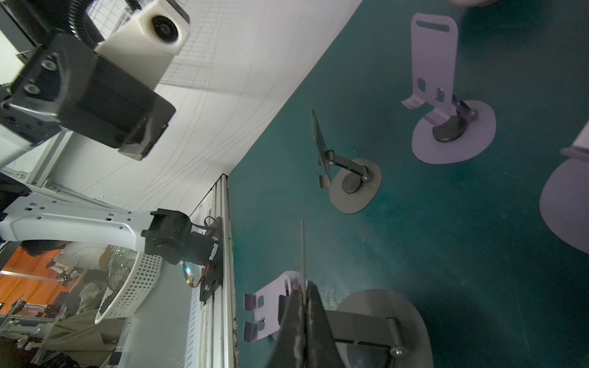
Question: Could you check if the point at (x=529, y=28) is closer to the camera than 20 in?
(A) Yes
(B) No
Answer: (A) Yes

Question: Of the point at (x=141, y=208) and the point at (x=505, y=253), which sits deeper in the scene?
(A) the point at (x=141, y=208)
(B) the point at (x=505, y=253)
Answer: (A) the point at (x=141, y=208)

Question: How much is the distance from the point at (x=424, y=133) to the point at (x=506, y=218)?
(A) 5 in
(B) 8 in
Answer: (A) 5 in

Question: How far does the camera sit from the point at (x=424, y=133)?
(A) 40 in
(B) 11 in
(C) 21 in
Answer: (B) 11 in

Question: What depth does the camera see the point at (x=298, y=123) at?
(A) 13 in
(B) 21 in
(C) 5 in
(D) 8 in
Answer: (B) 21 in

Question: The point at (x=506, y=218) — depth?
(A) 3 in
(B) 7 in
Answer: (B) 7 in

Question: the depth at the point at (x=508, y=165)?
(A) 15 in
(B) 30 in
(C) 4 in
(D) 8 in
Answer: (D) 8 in

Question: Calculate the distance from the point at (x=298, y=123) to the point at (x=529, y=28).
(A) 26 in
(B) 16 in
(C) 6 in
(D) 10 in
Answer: (B) 16 in

